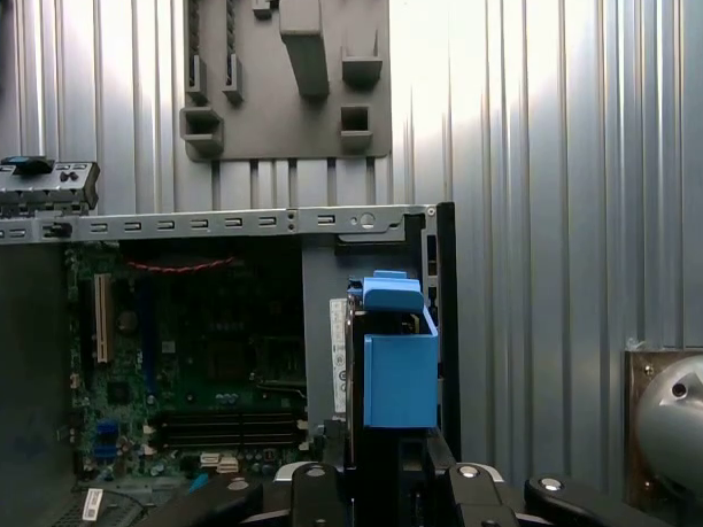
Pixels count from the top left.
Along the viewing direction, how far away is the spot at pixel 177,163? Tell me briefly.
It's about 0.466m away.
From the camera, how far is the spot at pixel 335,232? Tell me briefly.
Maybe 0.293m.
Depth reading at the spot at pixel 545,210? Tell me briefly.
Depth: 0.464m.
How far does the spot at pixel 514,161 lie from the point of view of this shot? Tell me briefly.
It's roughly 0.464m from the lens.
